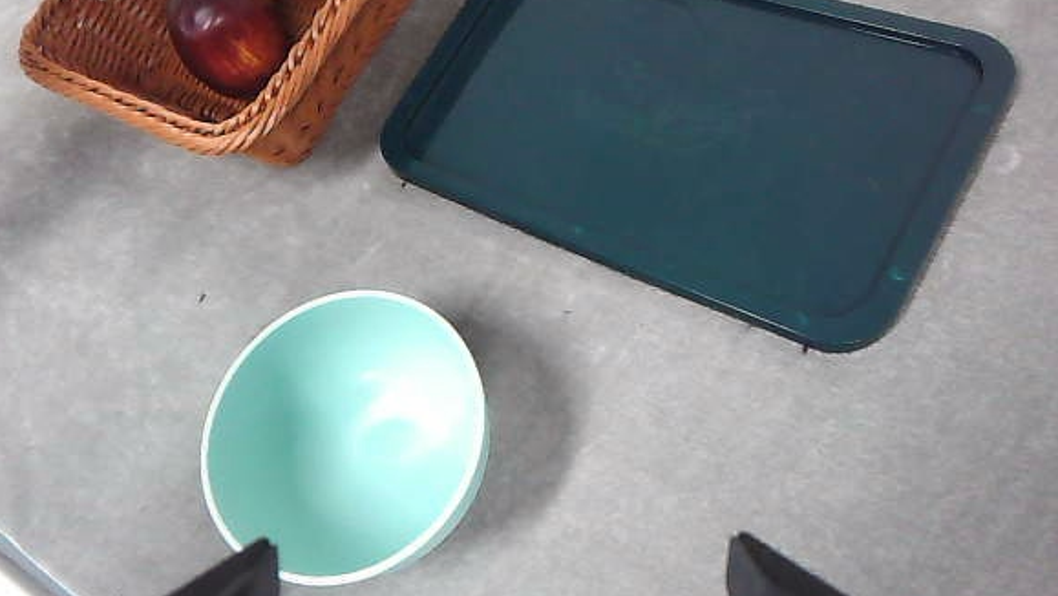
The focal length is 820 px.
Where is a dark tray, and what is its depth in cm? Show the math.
Position in the image: (708, 132)
Opposite edges: (457, 12), (954, 215)
Size in the image = sqrt((954 - 457)**2 + (215 - 12)**2) = 537 px
Physical size ~ 27.5 cm
Depth = focal length * physical size / size in the image = 820 * 27.5 / 537 = 42.0 cm
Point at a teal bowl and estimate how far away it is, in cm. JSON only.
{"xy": [346, 436], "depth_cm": 38.2}
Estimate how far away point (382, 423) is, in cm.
38.4
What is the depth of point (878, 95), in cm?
37.1
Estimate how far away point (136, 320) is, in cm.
44.7
